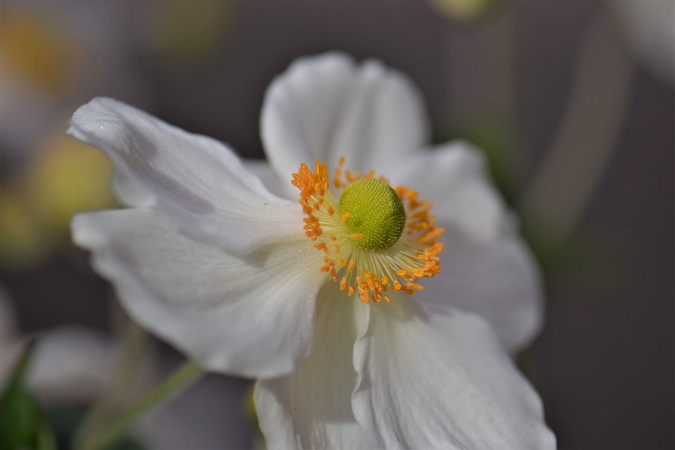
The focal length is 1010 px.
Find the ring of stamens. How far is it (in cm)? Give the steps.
Position in the image: (356, 257)
Endpoints: (291, 182), (430, 276)
Span in the image = sqrt((430 - 291)^2 + (276 - 182)^2) = 168 px
Actual span: about 2.1 cm
Depth = focal length * actual span / span in the image = 1010 * 2.1 / 168 = 12.6 cm
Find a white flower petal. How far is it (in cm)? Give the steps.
Position in the image: (209, 291)
Endpoints: (73, 233), (312, 334)
Span in the image = sqrt((312 - 73)^2 + (334 - 233)^2) = 259 px
Actual span: about 2.8 cm
Depth = focal length * actual span / span in the image = 1010 * 2.8 / 259 = 10.9 cm
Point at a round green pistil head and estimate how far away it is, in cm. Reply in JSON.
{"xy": [373, 213], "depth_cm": 12.5}
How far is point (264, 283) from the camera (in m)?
0.118
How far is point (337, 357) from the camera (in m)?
0.123
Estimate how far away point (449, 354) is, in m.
0.128
